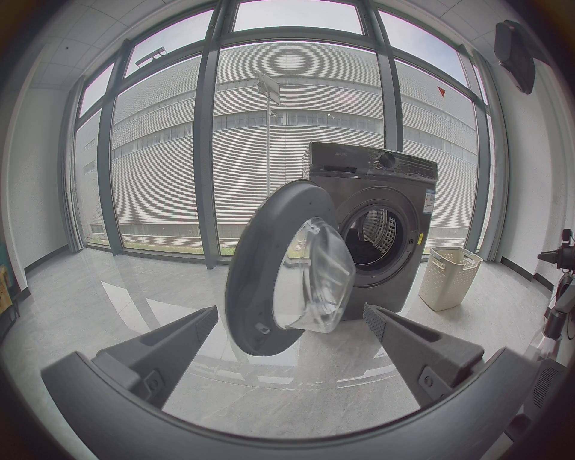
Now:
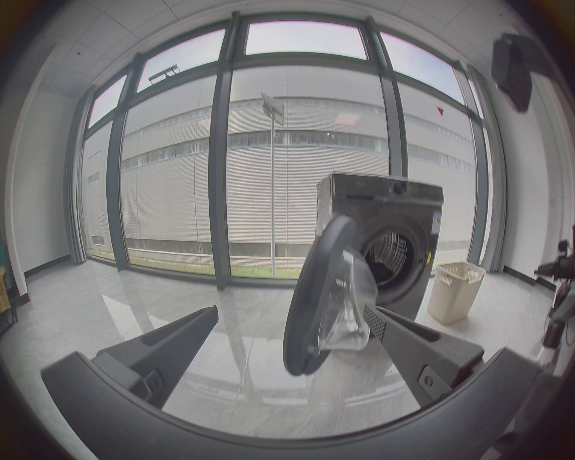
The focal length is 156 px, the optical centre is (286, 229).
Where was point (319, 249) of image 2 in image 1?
[263, 215]
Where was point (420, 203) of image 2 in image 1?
[410, 179]
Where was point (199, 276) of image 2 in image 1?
[189, 256]
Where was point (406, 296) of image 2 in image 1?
[395, 277]
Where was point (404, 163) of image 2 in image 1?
[399, 142]
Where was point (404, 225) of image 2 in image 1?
[392, 201]
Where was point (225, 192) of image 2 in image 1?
[212, 171]
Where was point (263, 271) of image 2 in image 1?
hidden
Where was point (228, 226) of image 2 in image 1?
[217, 207]
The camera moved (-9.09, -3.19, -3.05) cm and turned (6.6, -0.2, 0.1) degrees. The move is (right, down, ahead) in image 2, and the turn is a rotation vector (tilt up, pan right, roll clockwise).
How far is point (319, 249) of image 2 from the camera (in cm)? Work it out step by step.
Same point in image 1: (263, 215)
Lens distortion: small
Corrected for the turn = (263, 215) rotated by (-6.6, 0.2, -0.1) degrees = (264, 233)
Shift in x = 264 - 319 = -55 px
Pixels from centre = 264 - 286 = -22 px
Depth = (focal length · move right - pixels from centre · move ahead) / shift = (156 · (-9.09) - (-22) · (-3.05)) / (-55) = (-1418.04 - 67.1) / (-55) = -1485.14 / (-55) = 27.0 cm
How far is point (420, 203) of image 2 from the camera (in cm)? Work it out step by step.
Same point in image 1: (410, 179)
Lens distortion: too large to triangulate
Depth ≈ 54.6 cm
